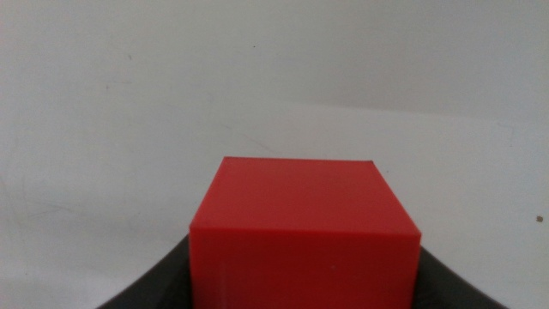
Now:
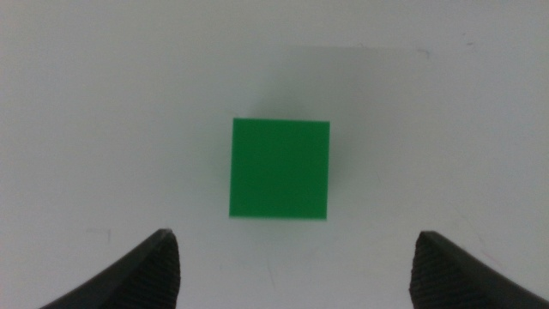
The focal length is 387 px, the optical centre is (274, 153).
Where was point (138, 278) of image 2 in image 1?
on the gripper
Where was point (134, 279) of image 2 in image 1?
on the gripper
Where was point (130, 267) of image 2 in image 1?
on the gripper
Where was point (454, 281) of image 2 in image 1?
on the gripper
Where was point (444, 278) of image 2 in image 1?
on the gripper
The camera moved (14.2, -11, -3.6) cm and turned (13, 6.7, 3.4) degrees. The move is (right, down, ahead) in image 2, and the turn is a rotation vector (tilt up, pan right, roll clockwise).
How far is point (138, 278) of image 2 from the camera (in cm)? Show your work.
Same point in image 1: it moves with the camera, so can't triangulate
Depth: about 8.7 cm
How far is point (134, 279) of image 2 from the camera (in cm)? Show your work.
Same point in image 1: it moves with the camera, so can't triangulate
Depth: about 8.6 cm
